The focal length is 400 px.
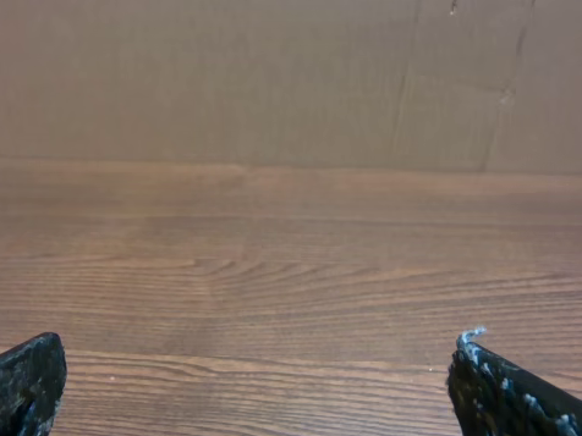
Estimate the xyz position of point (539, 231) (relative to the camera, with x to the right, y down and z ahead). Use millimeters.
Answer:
(290, 16, 484)

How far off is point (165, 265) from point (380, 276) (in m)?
0.214

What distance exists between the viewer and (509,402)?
0.252ft

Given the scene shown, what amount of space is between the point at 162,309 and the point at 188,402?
9.7cm

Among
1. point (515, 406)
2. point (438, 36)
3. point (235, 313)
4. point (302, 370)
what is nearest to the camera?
point (515, 406)

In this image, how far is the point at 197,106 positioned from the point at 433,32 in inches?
13.45

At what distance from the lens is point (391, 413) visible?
0.270 metres

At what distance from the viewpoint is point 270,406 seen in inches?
10.55

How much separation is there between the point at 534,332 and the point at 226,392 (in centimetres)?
25.7

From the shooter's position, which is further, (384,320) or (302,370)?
(384,320)

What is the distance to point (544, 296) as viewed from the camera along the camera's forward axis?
1.256 feet

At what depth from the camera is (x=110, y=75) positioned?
22.04 inches

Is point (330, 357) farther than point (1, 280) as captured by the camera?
No

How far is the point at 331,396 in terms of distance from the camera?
27.8 centimetres

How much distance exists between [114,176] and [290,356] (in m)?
0.406

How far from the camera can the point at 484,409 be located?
0.085 meters

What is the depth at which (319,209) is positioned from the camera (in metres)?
0.508

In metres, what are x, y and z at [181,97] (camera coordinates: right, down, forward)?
(-0.163, -0.179, 0.577)

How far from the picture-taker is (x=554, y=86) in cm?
57.5

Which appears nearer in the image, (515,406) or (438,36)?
(515,406)

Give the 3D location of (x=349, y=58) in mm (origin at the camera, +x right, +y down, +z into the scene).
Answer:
(79, -221, 554)

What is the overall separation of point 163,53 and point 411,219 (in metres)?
0.405

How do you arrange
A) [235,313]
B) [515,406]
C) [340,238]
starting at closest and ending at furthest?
1. [515,406]
2. [235,313]
3. [340,238]
